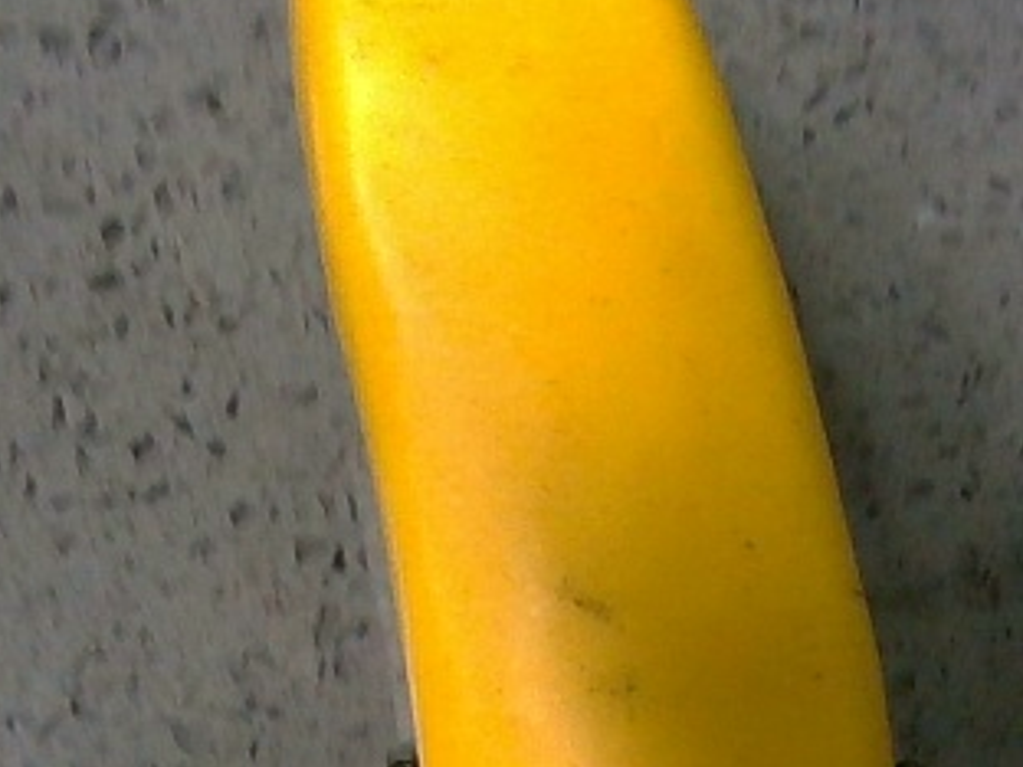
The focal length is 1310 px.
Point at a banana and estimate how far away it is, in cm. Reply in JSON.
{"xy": [604, 552], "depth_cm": 7.9}
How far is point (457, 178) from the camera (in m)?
0.083
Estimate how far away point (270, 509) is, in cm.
12.0
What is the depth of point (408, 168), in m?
0.084
